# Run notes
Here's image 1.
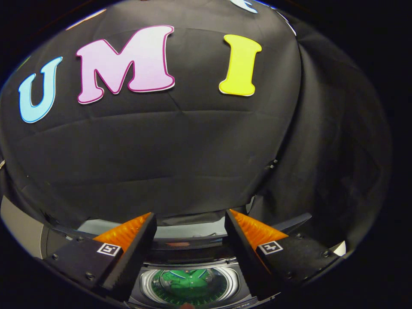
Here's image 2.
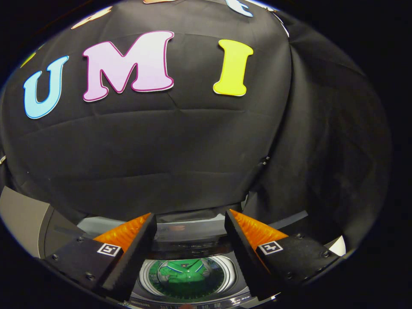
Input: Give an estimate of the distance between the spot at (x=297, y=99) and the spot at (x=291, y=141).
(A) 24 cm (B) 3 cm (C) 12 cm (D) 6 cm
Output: A
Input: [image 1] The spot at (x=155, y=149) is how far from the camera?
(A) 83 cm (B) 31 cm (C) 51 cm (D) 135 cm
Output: C
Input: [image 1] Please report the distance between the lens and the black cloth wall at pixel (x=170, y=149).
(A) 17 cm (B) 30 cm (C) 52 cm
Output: C
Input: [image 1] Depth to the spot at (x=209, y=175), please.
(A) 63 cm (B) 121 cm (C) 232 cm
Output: A
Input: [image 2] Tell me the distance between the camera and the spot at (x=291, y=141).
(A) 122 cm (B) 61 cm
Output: B
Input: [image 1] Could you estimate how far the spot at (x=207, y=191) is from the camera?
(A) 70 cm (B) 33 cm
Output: A
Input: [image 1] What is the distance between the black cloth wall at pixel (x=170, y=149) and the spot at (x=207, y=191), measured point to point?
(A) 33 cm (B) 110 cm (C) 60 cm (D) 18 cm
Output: A
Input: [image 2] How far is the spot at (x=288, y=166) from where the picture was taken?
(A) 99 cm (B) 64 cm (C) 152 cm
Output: B
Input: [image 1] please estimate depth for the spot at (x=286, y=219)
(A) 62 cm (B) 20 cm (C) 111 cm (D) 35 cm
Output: A
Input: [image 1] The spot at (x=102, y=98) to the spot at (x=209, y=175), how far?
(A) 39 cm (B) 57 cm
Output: B
